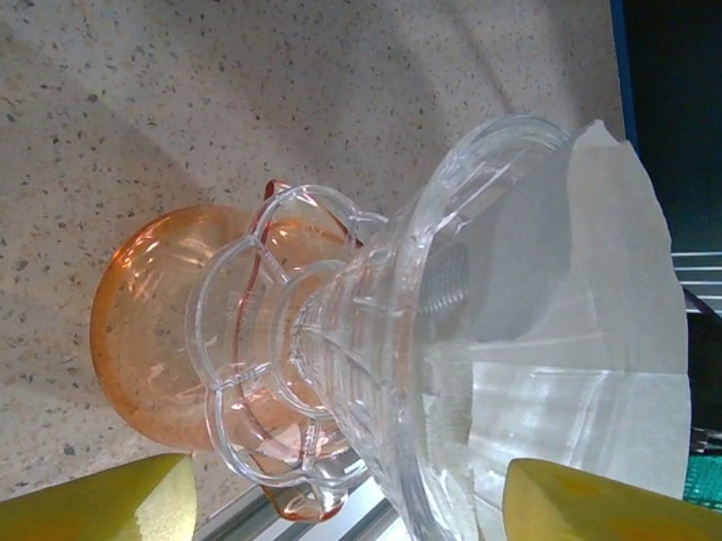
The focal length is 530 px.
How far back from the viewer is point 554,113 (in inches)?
18.57

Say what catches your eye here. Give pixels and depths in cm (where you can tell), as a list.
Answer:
- clear dripper [369,333]
- orange carafe [144,333]: 21.6 cm

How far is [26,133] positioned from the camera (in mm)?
189

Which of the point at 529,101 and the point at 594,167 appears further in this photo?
the point at 529,101

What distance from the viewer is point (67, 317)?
197 mm

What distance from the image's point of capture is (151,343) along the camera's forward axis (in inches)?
8.57

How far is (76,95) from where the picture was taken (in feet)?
0.660

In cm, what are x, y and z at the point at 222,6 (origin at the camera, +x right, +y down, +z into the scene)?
(-6.4, -12.2, 24.5)

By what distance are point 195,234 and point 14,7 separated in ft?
0.340

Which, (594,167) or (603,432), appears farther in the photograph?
(603,432)

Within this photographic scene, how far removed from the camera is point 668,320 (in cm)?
14.6

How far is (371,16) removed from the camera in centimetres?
31.4

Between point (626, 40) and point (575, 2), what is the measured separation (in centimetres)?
13.6

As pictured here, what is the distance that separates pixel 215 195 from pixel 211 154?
0.73 inches

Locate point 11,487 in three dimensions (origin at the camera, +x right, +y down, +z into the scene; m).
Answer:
(-0.127, 0.079, 0.183)

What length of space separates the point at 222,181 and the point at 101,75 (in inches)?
2.55

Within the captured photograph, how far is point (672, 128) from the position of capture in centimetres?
60.4

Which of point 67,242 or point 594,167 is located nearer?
point 594,167
